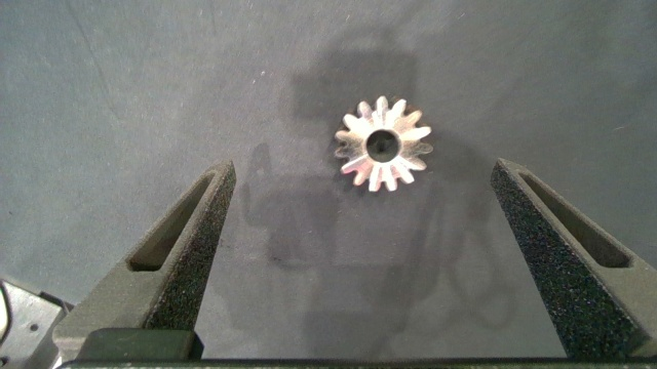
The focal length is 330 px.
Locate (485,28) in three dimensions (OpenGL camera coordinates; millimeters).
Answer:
(69, 72, -151)

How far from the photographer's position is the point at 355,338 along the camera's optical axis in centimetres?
21.5

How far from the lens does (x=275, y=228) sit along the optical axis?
0.192 m

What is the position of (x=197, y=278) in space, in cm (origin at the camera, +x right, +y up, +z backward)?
(-3.7, -2.5, -9.0)

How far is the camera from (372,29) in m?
0.154

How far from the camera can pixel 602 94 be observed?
0.157 m

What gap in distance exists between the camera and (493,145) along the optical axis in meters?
0.168

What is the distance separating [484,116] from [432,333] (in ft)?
0.451

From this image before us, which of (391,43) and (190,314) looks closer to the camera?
(190,314)

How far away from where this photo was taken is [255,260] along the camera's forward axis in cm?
20.0

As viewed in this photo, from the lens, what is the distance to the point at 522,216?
0.104m

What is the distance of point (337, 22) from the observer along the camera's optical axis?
0.507 feet

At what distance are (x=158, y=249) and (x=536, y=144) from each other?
6.78 inches

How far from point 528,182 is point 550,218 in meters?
0.021

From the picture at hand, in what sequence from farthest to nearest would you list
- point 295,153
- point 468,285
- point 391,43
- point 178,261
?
point 468,285, point 295,153, point 391,43, point 178,261

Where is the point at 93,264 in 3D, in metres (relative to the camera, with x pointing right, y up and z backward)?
(-0.151, -0.051, -0.208)

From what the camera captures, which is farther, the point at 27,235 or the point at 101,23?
the point at 27,235

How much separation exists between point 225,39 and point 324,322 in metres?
0.173

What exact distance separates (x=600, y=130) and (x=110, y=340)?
0.207 meters

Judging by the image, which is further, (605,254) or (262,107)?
(262,107)

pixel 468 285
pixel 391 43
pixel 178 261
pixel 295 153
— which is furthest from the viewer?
pixel 468 285

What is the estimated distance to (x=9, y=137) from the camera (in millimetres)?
184

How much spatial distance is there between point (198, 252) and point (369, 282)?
0.130 meters
